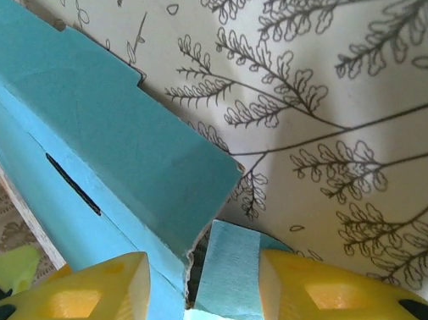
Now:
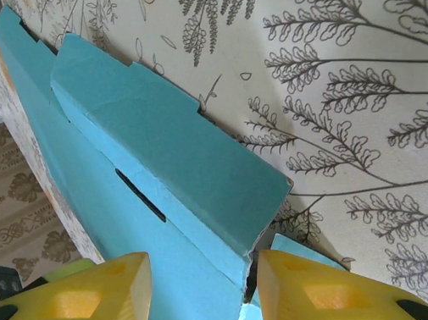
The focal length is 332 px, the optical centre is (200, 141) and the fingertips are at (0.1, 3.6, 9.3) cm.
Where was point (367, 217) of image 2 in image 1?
[315, 174]
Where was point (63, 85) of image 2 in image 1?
out of view
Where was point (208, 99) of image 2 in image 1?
[136, 47]
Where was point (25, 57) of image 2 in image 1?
out of view
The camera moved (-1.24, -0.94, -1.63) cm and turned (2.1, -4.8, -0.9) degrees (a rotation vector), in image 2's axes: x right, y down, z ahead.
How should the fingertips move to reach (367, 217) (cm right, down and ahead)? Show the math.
Same point in image 1: (315, 174)
Lens distortion: small
With the camera's turn undone = (315, 174) rotated by (-2.1, 4.8, 0.9) degrees = (347, 190)
Parallax in y = 190 - 217 = -27 px
Pixels from centre = 190 - 141 = 49 px
Depth = (focal length * move down - pixels from centre * move ahead) / parallax = (332 * (-0.94) - 49 * (-1.63)) / (-27) = (-312.08 - (-79.87)) / (-27) = -232.21 / (-27) = 8.6 cm
Right of the camera = (x - centre x) * depth / focal length = (367 - 200) * 8.6 / 332 = 4.3 cm
Down from the camera = (y - centre y) * depth / focal length = (217 - 141) * 8.6 / 332 = 2.0 cm
Offset = (right, down, depth) - fingertips = (4.3, 2.0, 8.6) - (0.1, 3.6, 9.3) = (4.2, -1.6, -0.7) cm
Between the fingers? maybe
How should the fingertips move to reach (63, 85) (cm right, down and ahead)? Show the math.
Same point in image 1: out of view, so can't triangulate
Depth by eye ≈ 14.7 cm
Right of the camera = (x - centre x) * depth / focal length = (63 - 200) * 14.7 / 332 = -6.1 cm
Down from the camera = (y - centre y) * depth / focal length = (85 - 141) * 14.7 / 332 = -2.5 cm
Offset = (right, down, depth) - fingertips = (-6.1, -2.5, 14.7) - (0.1, 3.6, 9.3) = (-6.2, -6.1, 5.4) cm
Between the fingers? no
